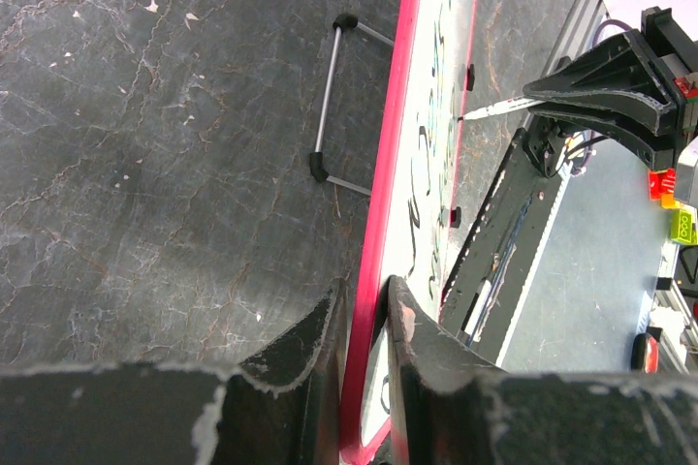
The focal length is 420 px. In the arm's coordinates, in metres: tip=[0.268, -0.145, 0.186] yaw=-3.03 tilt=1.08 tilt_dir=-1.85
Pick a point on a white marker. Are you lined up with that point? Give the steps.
White marker: at (519, 102)
Where the gripper would land, going straight down: (217, 275)
Error right in the picture ≈ 0.218 m
Error up in the picture ≈ 0.144 m
Picture right, in the arm's axes = (cos(yaw), sin(yaw)) = (cos(-3.03), sin(-3.03)) = (-0.994, -0.111)
Picture up, in the arm's axes = (-sin(yaw), cos(yaw)) = (0.111, -0.994)
Move = error right × picture right + error up × picture up = 0.218 × (-0.994, -0.111) + 0.144 × (0.111, -0.994) = (-0.201, -0.167) m
New position = tip + move = (0.268, -0.145) + (-0.201, -0.167) = (0.067, -0.312) m
Length of the move = √((-0.201)² + (-0.167)²) = 0.261 m
Lined up (within 0.02 m)? 0.261 ≥ 0.02, so no
